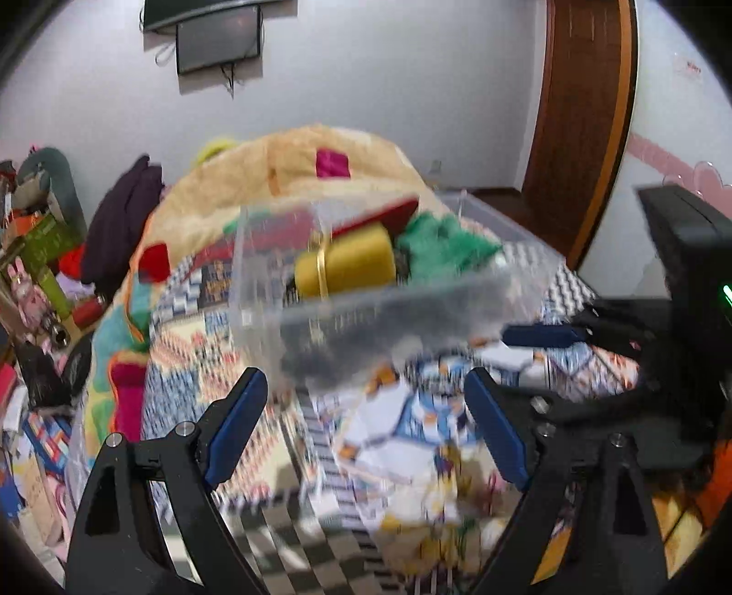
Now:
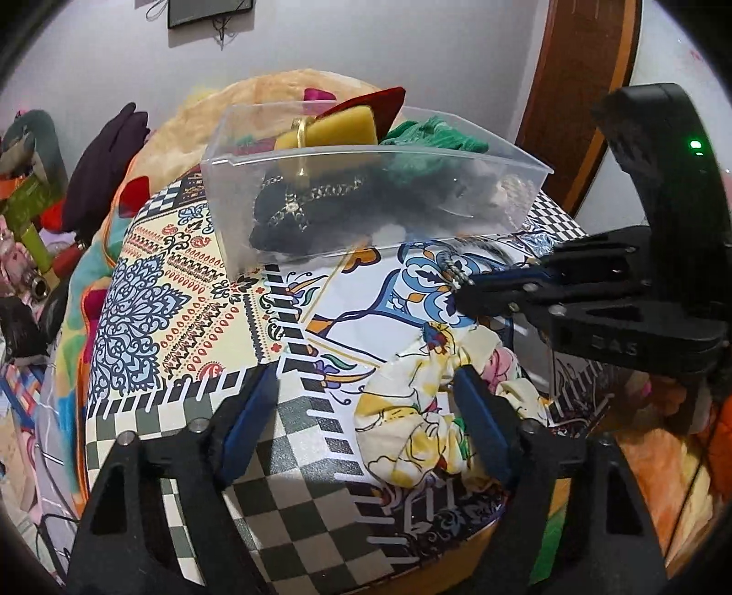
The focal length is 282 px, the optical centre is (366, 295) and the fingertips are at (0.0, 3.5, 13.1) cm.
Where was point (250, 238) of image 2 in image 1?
[279, 363]
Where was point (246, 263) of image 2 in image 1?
[278, 386]
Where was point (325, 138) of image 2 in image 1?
[345, 269]
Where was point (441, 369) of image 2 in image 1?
[446, 492]
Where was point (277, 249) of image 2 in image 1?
[305, 372]
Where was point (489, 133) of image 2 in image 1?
[502, 221]
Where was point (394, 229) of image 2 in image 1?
[411, 341]
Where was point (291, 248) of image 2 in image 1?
[318, 372]
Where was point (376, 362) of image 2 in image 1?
[396, 478]
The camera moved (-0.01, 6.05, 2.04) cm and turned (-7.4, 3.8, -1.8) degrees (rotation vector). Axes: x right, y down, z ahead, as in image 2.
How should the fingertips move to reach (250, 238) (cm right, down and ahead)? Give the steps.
Same point in image 1: (279, 363)
Lens distortion: too large to triangulate
Depth by eye ≈ 14.6 cm
Right of the camera ≈ -6.5 cm
Down from the camera ≈ -3.2 cm
Offset = (right, down, depth) − fingertips = (-6.5, -3.2, 14.6) − (0.0, 3.5, 13.1) = (-6.5, -6.7, 1.5) cm
Between the fingers? no
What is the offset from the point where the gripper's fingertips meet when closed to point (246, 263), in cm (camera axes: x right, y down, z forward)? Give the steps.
Same point in image 1: (278, 386)
Lens distortion: too large to triangulate
Depth by eye ≈ 15.8 cm
Right of the camera ≈ -7.2 cm
Down from the camera ≈ -1.9 cm
Offset = (right, down, depth) − fingertips = (-7.2, -1.9, 15.8) − (0.0, 3.5, 13.1) = (-7.2, -5.4, 2.7) cm
Between the fingers? no
